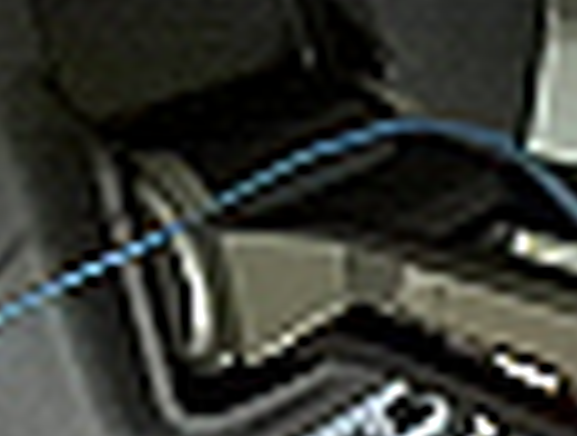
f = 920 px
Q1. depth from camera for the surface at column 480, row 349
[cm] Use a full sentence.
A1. The camera is separated from the surface at column 480, row 349 by 37.0 cm.

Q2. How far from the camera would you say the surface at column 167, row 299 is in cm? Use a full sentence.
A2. The surface at column 167, row 299 lies at roughly 50.1 cm from the camera.

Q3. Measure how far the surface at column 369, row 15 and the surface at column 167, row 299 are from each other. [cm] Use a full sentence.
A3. Taking depth into account, the surface at column 369, row 15 and the surface at column 167, row 299 are 25.3 cm apart.

